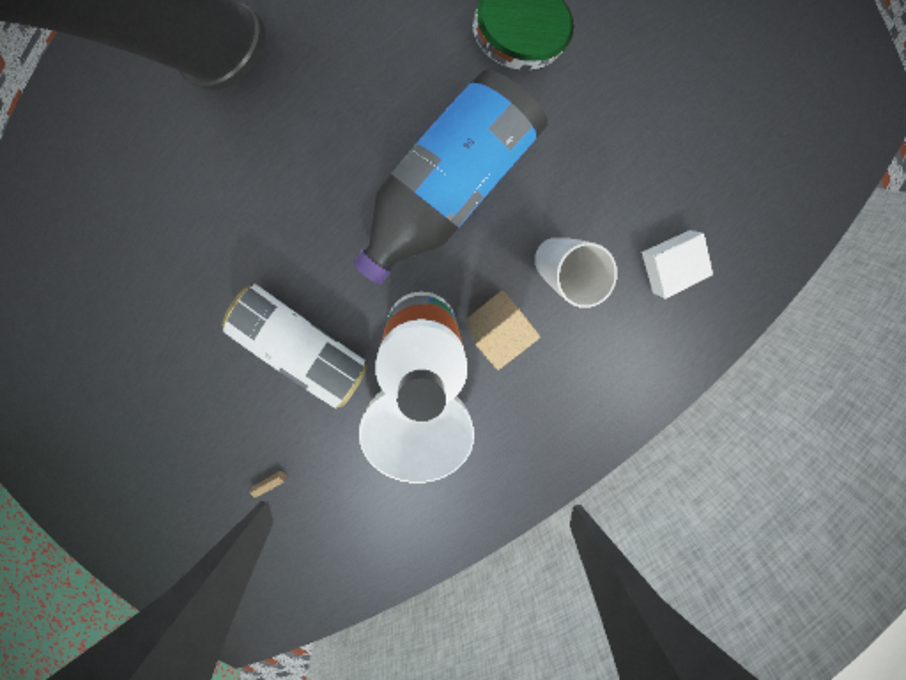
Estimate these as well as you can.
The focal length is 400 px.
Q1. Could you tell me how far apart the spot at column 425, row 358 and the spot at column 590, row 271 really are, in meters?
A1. 0.175

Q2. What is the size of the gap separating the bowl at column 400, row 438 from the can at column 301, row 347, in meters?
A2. 0.018

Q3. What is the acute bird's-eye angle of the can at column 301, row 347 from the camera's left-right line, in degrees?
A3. 38

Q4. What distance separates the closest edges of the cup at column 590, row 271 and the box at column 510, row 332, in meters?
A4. 0.033

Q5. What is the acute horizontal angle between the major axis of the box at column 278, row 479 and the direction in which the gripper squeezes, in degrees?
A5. 33

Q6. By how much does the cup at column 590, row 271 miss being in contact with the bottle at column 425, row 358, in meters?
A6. 0.083

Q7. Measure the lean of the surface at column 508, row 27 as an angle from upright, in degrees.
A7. 90

